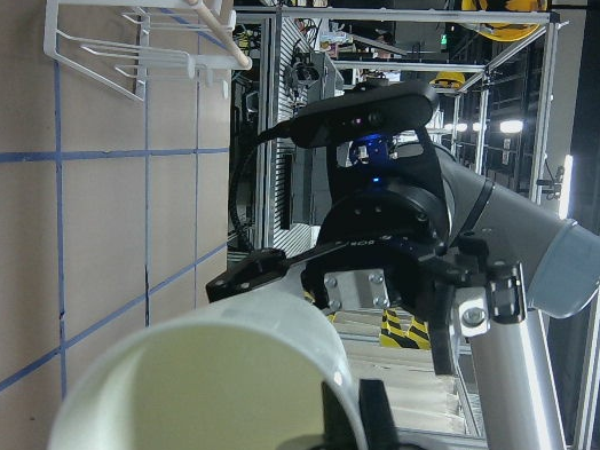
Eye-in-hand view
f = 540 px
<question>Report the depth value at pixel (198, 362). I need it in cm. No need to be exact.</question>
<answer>That's 19 cm.</answer>
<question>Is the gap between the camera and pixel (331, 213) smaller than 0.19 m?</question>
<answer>no</answer>
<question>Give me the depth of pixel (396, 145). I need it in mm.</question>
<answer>Pixel (396, 145) sits about 340 mm away.</answer>
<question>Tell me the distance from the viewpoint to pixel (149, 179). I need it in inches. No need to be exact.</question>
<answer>Approximately 35 in.</answer>
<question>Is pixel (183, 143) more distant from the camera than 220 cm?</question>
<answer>no</answer>
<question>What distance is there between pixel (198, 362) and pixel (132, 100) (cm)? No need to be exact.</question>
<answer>It's about 70 cm.</answer>
